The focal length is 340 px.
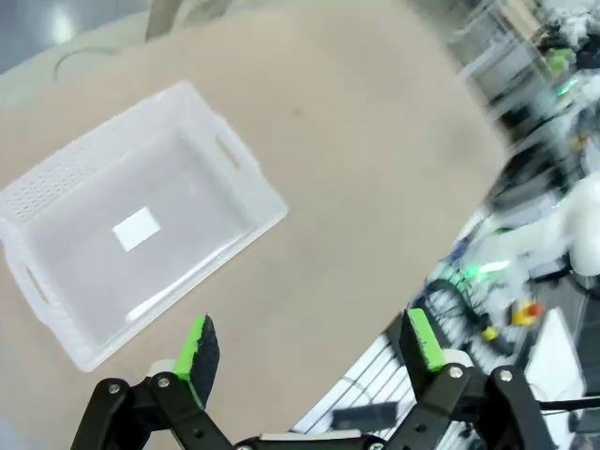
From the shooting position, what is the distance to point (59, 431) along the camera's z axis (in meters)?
0.275

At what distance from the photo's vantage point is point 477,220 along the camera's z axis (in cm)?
88.0

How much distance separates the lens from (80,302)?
1.105ft

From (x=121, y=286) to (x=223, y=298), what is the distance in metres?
0.129

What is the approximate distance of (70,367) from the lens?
1.014ft

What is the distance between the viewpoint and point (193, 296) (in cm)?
39.8

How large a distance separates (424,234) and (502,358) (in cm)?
55.8

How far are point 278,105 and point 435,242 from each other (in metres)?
0.366

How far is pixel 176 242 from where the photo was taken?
1.334ft

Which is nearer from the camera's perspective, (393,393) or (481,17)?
(393,393)

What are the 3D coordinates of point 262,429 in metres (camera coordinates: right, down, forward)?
(-0.047, 0.257, 0.383)

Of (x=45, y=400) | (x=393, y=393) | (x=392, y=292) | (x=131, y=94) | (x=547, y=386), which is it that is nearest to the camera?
(x=45, y=400)

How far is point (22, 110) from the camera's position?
350mm

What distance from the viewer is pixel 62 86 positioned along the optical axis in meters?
0.383

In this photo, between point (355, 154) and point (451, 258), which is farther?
point (451, 258)

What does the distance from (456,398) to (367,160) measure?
1.698 feet

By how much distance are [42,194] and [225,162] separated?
24.1 cm

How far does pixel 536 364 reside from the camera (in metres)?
0.732

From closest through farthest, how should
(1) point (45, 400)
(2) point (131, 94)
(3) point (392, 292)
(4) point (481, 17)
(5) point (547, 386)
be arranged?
1. (1) point (45, 400)
2. (2) point (131, 94)
3. (3) point (392, 292)
4. (5) point (547, 386)
5. (4) point (481, 17)

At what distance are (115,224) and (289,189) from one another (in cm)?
24.5

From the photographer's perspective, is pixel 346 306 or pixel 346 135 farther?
pixel 346 135

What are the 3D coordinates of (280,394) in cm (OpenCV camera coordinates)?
(-2.5, 21.4, 40.7)

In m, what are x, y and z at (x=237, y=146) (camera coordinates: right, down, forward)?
(-0.074, -0.100, 0.395)
